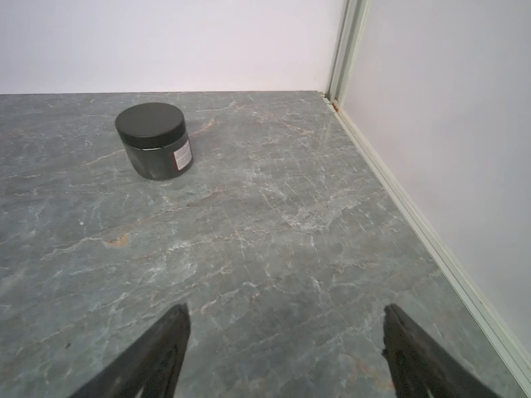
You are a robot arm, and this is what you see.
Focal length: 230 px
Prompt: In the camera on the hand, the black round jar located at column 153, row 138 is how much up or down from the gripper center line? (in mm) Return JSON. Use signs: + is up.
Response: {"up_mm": 29}

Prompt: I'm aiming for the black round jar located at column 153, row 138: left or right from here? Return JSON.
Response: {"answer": "left"}

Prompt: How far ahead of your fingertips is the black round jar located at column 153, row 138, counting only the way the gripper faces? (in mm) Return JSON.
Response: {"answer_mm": 169}

